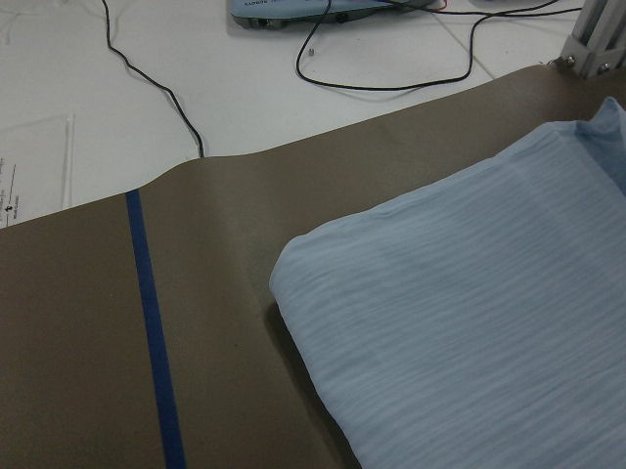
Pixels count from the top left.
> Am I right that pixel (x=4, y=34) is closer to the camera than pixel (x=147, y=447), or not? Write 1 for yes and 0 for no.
0
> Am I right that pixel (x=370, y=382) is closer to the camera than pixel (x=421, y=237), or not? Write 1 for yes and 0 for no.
1
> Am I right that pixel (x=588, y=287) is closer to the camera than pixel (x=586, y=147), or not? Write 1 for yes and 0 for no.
1
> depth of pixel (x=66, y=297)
11.5 inches
